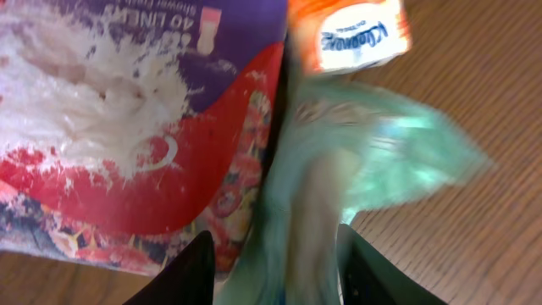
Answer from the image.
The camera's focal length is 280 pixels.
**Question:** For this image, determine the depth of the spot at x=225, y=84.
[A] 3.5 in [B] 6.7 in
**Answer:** A

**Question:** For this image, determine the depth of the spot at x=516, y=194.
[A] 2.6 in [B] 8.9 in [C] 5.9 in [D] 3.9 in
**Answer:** C

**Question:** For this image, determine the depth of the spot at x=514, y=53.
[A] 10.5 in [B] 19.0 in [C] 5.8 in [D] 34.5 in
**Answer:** C

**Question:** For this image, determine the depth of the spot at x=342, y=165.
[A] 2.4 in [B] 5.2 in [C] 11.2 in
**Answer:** B

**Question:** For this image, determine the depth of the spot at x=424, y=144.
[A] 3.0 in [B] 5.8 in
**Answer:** B

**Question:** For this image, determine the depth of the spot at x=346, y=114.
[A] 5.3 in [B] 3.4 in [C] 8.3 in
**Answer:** A

